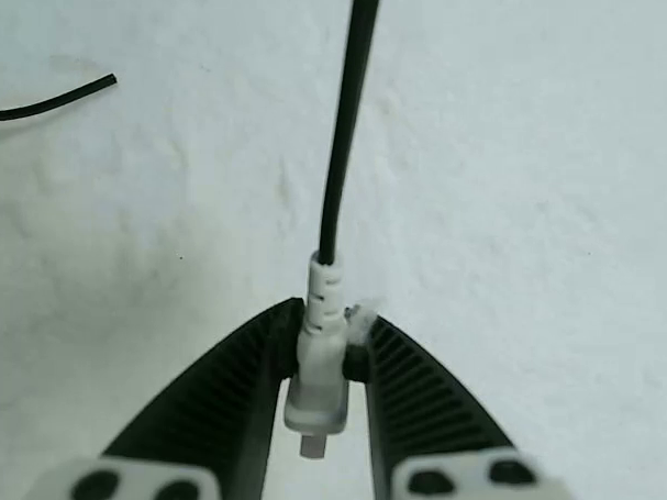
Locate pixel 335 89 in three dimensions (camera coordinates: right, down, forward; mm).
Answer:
(1, -72, 223)

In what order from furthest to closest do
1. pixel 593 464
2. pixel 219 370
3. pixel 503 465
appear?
1. pixel 593 464
2. pixel 219 370
3. pixel 503 465

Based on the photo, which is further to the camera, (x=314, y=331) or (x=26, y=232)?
(x=26, y=232)

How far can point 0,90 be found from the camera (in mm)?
218

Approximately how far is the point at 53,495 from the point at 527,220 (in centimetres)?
20.2

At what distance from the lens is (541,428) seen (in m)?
0.211

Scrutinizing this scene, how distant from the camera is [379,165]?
0.220 m

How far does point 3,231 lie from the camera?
212 millimetres

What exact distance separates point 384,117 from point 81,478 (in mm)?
186

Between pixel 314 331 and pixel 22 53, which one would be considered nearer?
pixel 314 331

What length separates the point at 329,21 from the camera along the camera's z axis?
22.6cm

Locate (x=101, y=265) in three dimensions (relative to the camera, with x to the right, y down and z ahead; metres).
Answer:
(-0.097, 0.007, 0.212)

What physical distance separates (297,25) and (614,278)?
182mm

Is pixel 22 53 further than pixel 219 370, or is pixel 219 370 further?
pixel 22 53

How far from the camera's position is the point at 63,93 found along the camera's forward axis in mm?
219

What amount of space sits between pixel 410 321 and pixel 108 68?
0.563ft

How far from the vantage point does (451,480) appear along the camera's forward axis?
0.073 m

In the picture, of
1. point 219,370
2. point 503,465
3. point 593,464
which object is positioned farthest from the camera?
point 593,464

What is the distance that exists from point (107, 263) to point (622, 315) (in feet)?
0.737

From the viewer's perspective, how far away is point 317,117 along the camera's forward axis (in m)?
0.221

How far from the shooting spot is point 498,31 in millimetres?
228

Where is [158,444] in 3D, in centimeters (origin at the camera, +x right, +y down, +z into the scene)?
(-2.9, 3.2, 8.3)
